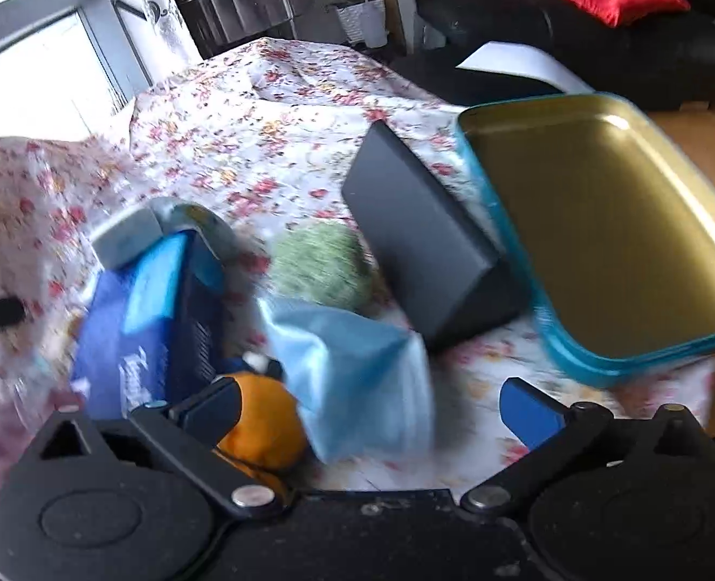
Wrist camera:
Comparing the dark grey block near (428, 240) and the light blue face mask near (358, 370), the more distant object is the dark grey block.
Comparing the orange soft toy near (261, 424) and the spot at (266, 141), the more distant object is the spot at (266, 141).
Comparing the spot at (85, 100) and the spot at (280, 290), the more distant object is the spot at (85, 100).
Comparing the spot at (206, 193) and the spot at (183, 71), the more distant object is the spot at (183, 71).
Comparing the spot at (337, 417) and the spot at (165, 347), the more distant object is the spot at (165, 347).
The distance from the spot at (183, 71) to the orange soft toy near (261, 424) is 66.6 centimetres.
Between the light blue face mask near (358, 370) and the spot at (280, 290), the distance is 7.9 centimetres.
